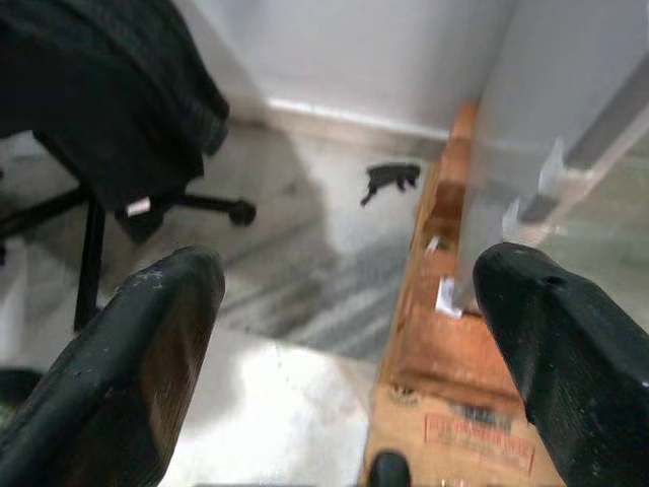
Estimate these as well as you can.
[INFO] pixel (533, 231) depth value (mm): 342
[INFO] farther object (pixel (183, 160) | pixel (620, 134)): pixel (183, 160)
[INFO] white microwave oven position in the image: No white microwave oven visible
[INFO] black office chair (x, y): (101, 113)
